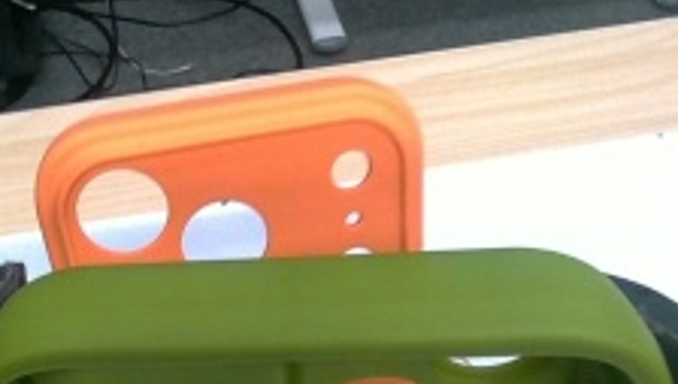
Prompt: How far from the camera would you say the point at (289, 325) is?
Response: About 0.066 m.

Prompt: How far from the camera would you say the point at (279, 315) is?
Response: About 0.067 m.

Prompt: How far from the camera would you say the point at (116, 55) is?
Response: About 1.387 m.

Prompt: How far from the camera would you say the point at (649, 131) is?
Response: About 0.361 m.

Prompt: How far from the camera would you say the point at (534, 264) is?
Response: About 0.076 m.

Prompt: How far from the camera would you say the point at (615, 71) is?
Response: About 0.389 m.

